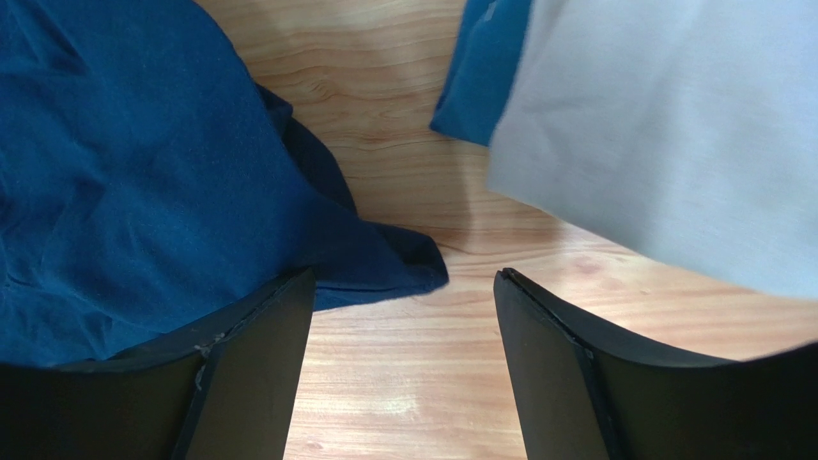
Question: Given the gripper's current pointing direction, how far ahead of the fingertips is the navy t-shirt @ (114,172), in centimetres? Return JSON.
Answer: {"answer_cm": 4.4}

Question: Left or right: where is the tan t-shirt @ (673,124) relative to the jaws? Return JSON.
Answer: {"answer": "right"}

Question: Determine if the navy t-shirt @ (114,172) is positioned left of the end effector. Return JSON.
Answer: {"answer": true}

